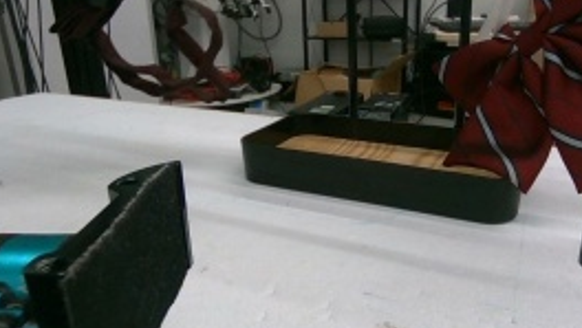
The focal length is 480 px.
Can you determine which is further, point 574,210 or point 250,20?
point 250,20

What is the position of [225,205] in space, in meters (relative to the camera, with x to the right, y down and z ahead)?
(-0.042, 0.028, 0.323)

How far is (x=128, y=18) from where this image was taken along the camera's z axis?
95.15 inches

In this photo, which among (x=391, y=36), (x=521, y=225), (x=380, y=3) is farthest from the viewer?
(x=380, y=3)

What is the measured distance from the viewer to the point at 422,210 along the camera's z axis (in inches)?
11.67

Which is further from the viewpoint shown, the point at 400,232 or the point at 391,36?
the point at 391,36

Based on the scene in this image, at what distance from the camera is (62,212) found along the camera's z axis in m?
0.327

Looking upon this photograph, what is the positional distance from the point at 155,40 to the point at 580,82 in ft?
8.540

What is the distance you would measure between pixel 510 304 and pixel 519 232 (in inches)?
2.87

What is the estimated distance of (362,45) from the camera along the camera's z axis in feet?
10.466

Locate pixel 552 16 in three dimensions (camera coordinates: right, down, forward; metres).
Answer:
(0.148, -0.084, 0.259)

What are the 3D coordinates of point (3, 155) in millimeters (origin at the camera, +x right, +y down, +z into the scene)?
(-254, -8, 448)

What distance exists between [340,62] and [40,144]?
3.054m

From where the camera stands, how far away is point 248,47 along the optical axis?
11.731ft

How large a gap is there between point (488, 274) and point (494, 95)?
11.6 cm

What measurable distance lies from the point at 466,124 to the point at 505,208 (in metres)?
0.060

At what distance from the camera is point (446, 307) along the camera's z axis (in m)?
0.208

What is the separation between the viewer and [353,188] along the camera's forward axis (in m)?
0.316

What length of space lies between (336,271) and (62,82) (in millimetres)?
1608

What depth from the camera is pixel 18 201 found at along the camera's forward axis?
347 mm

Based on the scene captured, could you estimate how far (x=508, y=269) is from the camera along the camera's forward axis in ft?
0.763

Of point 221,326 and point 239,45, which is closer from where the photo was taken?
point 221,326

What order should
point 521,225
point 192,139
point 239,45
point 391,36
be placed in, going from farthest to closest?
1. point 239,45
2. point 391,36
3. point 192,139
4. point 521,225
